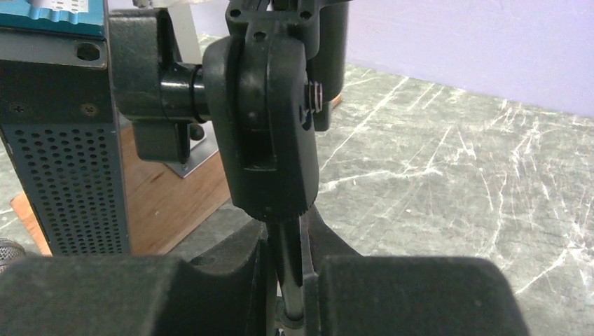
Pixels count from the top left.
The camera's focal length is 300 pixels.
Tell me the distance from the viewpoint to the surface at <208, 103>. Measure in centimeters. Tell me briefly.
Along the camera's viewing axis, the surface at <208, 103> is 7.5 centimeters out.
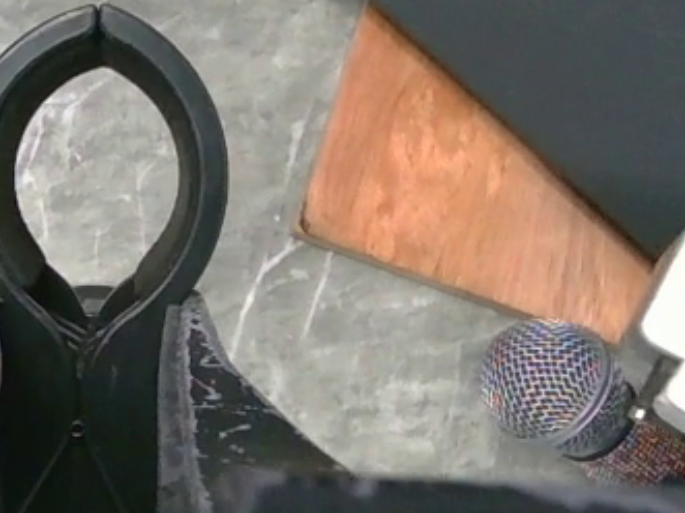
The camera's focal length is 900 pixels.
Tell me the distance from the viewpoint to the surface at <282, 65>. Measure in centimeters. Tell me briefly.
Along the camera's viewing axis, the surface at <282, 65> is 45.8 centimeters out.
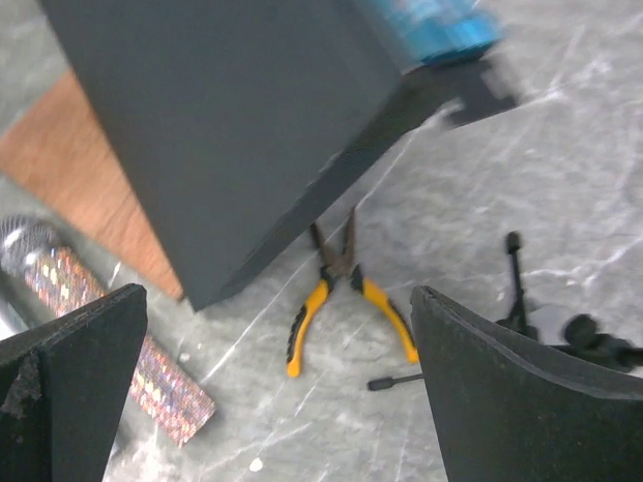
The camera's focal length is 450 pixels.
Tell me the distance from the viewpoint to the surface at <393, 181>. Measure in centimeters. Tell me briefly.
Along the camera's viewing axis, the surface at <393, 181> is 44.0 centimeters out.
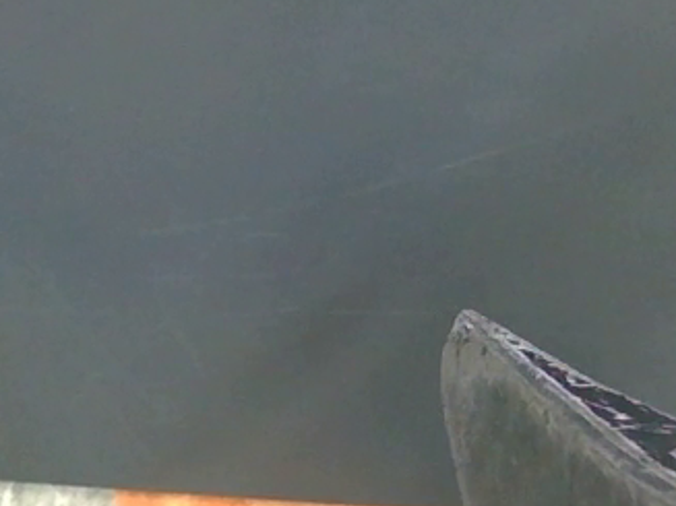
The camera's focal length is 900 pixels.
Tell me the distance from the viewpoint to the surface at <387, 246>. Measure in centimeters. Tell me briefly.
Along the camera's viewing axis, the surface at <387, 246> is 33.2 centimeters out.
